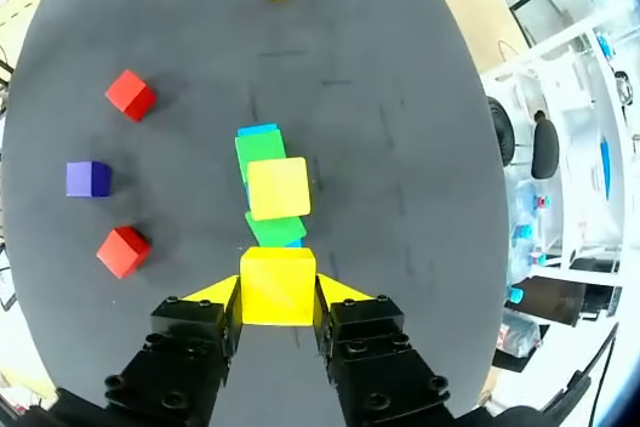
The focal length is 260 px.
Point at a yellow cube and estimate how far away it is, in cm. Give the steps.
Pixel: (276, 181)
Edges: (275, 158), (281, 217)
Size in pixels = √((281 - 275)² + (217 - 158)²) = 59 px
Actual size ≈ 3.0 cm
Distance from the camera = focal length · actual size / size in pixels = 260 · 3.0 / 59 = 13.2 cm
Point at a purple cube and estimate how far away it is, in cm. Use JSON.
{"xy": [89, 178], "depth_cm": 16.3}
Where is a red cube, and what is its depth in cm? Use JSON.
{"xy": [131, 96], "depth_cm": 17.4}
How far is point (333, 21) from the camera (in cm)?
24.5
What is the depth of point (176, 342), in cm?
5.8
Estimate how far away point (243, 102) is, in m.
0.221
